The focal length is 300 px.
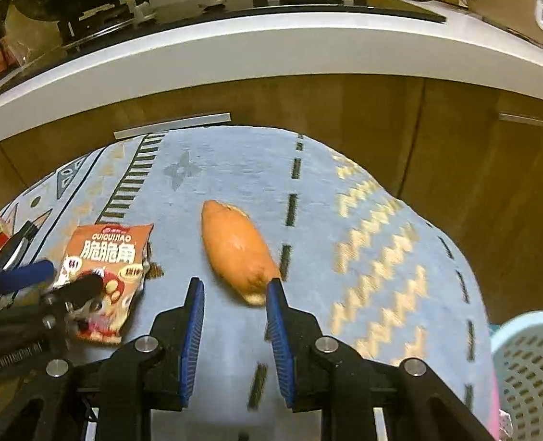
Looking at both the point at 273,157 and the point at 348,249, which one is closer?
the point at 348,249

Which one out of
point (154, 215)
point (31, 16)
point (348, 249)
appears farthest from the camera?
point (31, 16)

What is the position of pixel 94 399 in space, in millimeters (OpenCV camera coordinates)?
(-44, 47, 56)

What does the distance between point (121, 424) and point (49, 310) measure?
4.03 inches

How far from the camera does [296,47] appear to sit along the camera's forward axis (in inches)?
9.61

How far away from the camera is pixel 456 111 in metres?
0.304

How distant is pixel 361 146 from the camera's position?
351mm

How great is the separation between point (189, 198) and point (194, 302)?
0.499ft

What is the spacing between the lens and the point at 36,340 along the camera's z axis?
0.095 m

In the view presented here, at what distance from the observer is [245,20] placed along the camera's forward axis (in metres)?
0.264

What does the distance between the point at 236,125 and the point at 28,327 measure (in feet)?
0.873

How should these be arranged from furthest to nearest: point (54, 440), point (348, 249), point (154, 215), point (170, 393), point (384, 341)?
point (154, 215) > point (348, 249) > point (384, 341) > point (170, 393) > point (54, 440)

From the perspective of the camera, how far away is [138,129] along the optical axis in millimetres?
307

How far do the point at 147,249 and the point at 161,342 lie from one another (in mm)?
148

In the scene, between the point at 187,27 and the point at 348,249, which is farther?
the point at 187,27

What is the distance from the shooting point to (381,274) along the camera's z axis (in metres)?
0.174

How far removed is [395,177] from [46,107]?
468 millimetres

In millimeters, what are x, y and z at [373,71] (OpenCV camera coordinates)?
(108, -150, 264)

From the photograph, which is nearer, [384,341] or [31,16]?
[384,341]

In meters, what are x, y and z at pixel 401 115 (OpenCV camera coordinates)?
(0.159, -0.124, 0.316)

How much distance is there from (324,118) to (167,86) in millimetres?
175

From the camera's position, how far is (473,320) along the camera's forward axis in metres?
0.148

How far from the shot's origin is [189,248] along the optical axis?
20.6 cm
